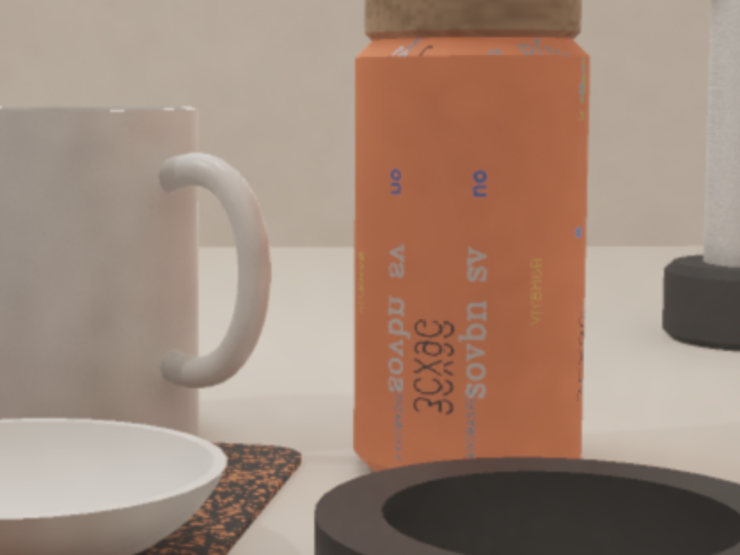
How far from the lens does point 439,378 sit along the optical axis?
445 millimetres

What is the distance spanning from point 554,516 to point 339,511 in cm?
6.4

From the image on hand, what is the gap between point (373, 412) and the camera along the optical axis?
18.10 inches

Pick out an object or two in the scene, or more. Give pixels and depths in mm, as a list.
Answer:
- mug (87, 265): 470 mm
- jar (471, 222): 439 mm

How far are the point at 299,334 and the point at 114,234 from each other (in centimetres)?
26.9

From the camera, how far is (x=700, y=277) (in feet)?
2.30

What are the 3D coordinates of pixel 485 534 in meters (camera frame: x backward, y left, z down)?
(-0.379, -0.027, 0.061)

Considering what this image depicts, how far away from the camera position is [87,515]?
0.33m

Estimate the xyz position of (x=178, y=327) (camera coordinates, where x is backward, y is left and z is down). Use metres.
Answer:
(-0.493, 0.060, 0.016)

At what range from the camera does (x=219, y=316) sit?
0.79 metres

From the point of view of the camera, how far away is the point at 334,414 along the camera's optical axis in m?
0.56

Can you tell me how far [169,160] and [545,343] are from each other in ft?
0.41

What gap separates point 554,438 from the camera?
455 millimetres

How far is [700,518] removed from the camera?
0.36 meters
